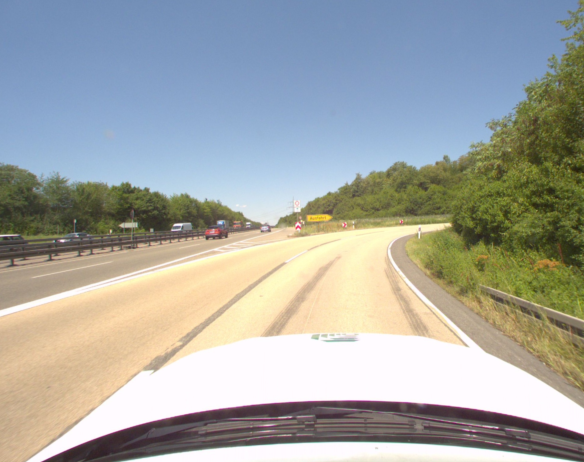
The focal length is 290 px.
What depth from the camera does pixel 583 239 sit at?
578 centimetres

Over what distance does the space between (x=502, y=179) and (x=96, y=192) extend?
84581 millimetres

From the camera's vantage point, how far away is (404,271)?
27.1 feet

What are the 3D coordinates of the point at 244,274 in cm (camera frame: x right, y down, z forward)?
(-126, 120, 867)

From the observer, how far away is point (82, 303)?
20.6ft

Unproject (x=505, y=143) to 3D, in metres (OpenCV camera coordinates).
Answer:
(9.42, -3.80, 11.69)

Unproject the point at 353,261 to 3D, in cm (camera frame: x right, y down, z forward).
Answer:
(227, 108, 1036)

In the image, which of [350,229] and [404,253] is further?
[350,229]

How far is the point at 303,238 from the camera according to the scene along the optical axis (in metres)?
23.0

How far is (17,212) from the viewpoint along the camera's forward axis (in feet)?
216

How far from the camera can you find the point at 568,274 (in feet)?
19.0

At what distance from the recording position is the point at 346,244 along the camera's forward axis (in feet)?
55.8

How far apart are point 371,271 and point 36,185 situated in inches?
3234

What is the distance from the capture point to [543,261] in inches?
252

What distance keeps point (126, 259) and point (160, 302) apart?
1068 cm

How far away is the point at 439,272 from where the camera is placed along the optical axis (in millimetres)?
7515

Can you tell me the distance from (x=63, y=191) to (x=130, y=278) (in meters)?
72.6

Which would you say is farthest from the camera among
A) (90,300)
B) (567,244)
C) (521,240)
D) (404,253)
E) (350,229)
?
(350,229)

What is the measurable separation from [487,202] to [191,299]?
10831mm

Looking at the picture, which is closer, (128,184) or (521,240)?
(521,240)

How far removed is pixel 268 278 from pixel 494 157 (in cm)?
1177

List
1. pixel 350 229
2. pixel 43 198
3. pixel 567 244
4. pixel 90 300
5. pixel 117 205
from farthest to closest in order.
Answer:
pixel 117 205
pixel 43 198
pixel 350 229
pixel 567 244
pixel 90 300

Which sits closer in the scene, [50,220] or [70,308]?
[70,308]
